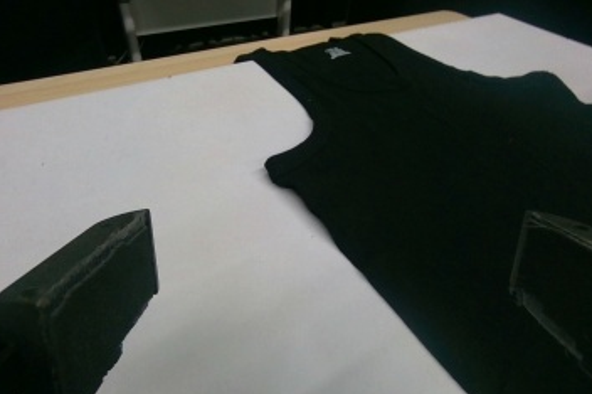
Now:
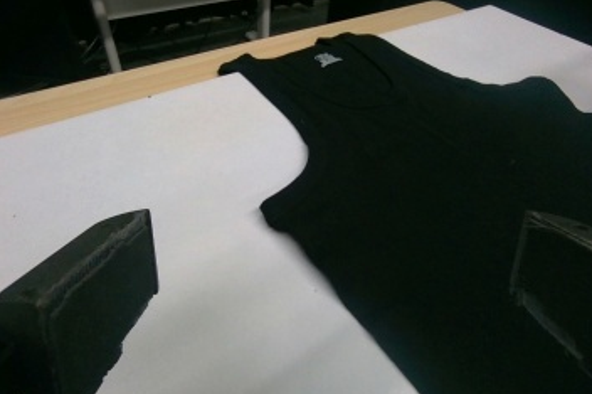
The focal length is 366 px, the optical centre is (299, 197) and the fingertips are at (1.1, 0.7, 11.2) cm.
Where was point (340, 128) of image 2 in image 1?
[345, 107]
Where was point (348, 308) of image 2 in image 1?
[344, 253]
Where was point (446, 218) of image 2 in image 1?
[443, 182]
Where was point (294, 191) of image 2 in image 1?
[298, 154]
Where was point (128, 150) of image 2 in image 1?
[147, 118]
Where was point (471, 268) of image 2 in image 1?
[465, 225]
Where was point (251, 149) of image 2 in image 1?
[260, 120]
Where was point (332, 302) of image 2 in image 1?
[329, 246]
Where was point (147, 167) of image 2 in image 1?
[163, 132]
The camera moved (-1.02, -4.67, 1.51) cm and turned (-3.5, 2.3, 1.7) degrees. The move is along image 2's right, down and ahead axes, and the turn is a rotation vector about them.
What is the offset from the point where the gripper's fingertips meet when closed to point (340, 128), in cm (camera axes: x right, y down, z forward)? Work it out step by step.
Match in image 1: (345, 107)
Lens distortion: small
Corrected for the turn = (345, 107) rotated by (3.5, -2.3, -1.7) degrees = (328, 82)
Disparity in y = 82 - 128 = -46 px
Pixels from centre = 82 - 197 = -115 px
Depth = (focal length · move down - pixels from centre · move ahead) / disparity = (366 · (-4.67) - (-115) · 1.51) / (-46) = (-1709.22 - (-173.65)) / (-46) = -1535.57 / (-46) = 33.4 cm
Right of the camera = (x - centre x) · depth / focal length = (340 - 299) · 33.4 / 366 = 3.7 cm
Down from the camera = (y - centre y) · depth / focal length = (128 - 197) · 33.4 / 366 = -6.3 cm
Offset = (right, down, depth) - fingertips = (3.7, -6.3, 33.4) - (1.1, 0.7, 11.2) = (2.6, -7.0, 22.2) cm
Would closing now pinch that exact spot? no
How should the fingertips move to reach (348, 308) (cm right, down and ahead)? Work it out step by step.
Match in image 1: (344, 253)
Lens distortion: small
Corrected for the turn = (344, 253) rotated by (3.5, -2.3, -1.7) degrees = (330, 229)
Disparity in y = 229 - 308 = -79 px
Pixels from centre = 229 - 197 = 32 px
Depth = (focal length · move down - pixels from centre · move ahead) / disparity = (366 · (-4.67) - 32 · 1.51) / (-79) = (-1709.22 - 48.32) / (-79) = -1757.54 / (-79) = 22.2 cm
Right of the camera = (x - centre x) · depth / focal length = (348 - 299) · 22.2 / 366 = 3.0 cm
Down from the camera = (y - centre y) · depth / focal length = (308 - 197) · 22.2 / 366 = 6.7 cm
Offset = (right, down, depth) - fingertips = (3.0, 6.7, 22.2) - (1.1, 0.7, 11.2) = (1.9, 6.0, 11.0) cm
Would closing now pinch that exact spot? no
